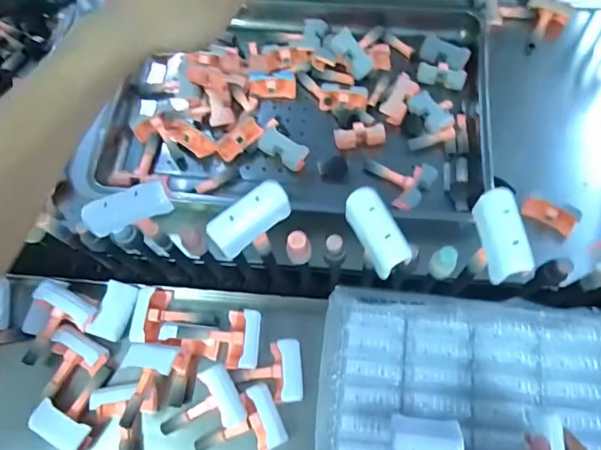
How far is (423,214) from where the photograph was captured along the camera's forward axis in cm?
66.0

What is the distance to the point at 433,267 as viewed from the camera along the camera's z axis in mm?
471

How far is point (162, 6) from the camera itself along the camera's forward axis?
1.005 feet

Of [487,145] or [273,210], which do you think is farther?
[487,145]

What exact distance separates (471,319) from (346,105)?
391 millimetres

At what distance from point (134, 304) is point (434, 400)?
412mm

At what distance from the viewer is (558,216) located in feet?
2.128

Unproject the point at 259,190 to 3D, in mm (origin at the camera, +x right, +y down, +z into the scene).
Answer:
(-36, -31, 413)

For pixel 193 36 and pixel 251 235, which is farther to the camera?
pixel 251 235

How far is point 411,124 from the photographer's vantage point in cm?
74.7

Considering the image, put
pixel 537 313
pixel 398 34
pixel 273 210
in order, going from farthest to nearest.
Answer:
1. pixel 398 34
2. pixel 537 313
3. pixel 273 210

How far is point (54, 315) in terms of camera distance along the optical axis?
611 mm

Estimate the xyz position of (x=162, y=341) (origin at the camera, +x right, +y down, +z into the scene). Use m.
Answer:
(-0.182, 0.154, 0.610)

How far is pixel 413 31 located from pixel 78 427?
796 millimetres

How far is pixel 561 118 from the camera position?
3.494ft

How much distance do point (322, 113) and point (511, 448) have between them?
0.554 m

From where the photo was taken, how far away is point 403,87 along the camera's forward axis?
76.0 centimetres

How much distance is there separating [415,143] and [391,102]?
8.2 centimetres

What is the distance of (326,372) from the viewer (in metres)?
0.549

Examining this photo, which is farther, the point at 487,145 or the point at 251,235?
the point at 487,145

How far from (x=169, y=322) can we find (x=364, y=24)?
602mm

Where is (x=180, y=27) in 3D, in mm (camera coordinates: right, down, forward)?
(-81, -133, 321)

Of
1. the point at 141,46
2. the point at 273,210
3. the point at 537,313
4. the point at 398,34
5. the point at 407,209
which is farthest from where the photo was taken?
the point at 398,34
